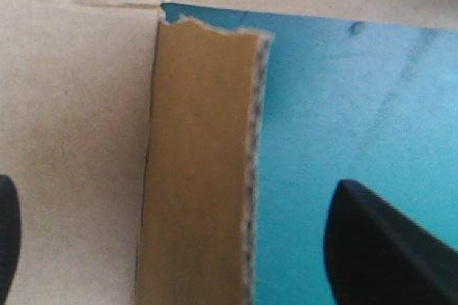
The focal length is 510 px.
The teal-green cover near x=355, y=115 — how far ahead of the fingertips along the approach axis? Use a full sentence.
The forward offset of the teal-green cover near x=355, y=115 from the gripper's fingertips along the approach axis is 4.0 cm.

Could you tell me the side and height adjustment to line the gripper up with the teal-green cover near x=355, y=115? Use a full sentence.
In the wrist camera view, aligning the jaws with the teal-green cover near x=355, y=115 takes a move of 5.6 cm to the right and 0.7 cm up.

